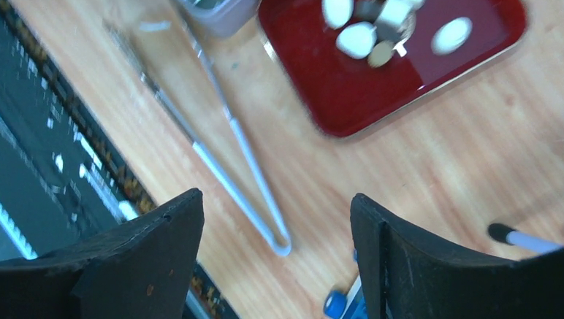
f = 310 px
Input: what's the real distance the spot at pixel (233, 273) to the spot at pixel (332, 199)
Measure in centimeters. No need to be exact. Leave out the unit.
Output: 13
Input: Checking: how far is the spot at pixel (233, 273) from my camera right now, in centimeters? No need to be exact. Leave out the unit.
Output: 34
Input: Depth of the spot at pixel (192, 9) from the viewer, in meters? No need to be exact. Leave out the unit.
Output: 0.30
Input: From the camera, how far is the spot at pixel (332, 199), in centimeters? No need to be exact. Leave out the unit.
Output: 33
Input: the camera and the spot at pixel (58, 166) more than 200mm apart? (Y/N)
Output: Y
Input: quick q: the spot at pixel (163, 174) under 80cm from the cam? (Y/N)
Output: Y
